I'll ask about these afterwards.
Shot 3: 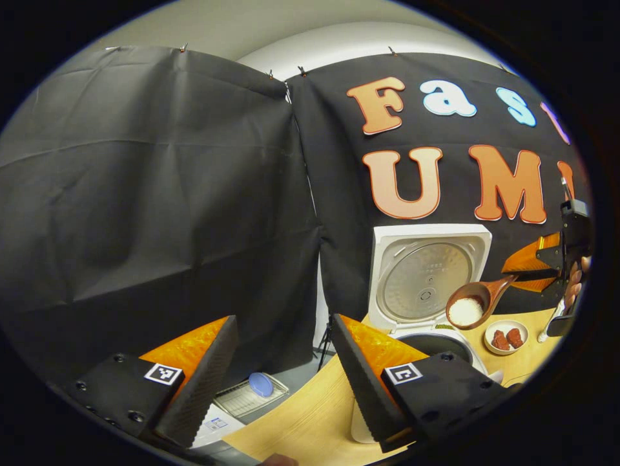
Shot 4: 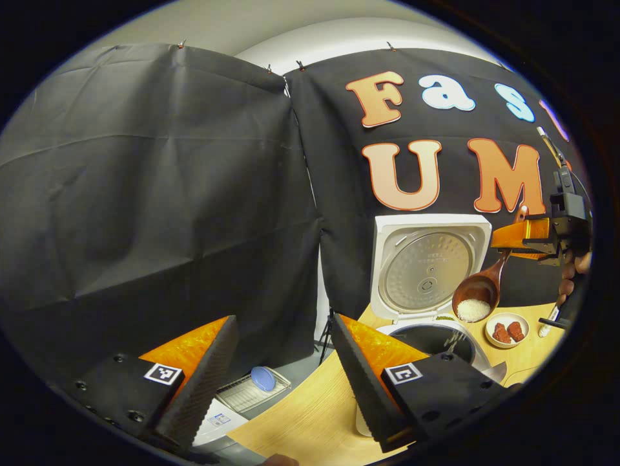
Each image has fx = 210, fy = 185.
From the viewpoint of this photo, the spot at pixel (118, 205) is 31.4 centimeters away.
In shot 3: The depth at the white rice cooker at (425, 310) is 37.8 centimeters.
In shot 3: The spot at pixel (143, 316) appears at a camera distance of 35.5 centimeters.
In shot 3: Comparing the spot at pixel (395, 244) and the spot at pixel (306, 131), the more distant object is the spot at pixel (306, 131).
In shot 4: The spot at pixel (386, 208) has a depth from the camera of 86.8 centimeters.
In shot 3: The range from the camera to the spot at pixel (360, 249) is 101.2 centimeters.
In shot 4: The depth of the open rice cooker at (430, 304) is 38.6 centimeters.
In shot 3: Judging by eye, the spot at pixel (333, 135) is 94.7 centimeters from the camera.
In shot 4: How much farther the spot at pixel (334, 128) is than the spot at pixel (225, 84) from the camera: 32.4 centimeters.
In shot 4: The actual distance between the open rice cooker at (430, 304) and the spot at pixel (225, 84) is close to 109.8 centimeters.
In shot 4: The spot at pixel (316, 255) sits 109.7 centimeters from the camera.
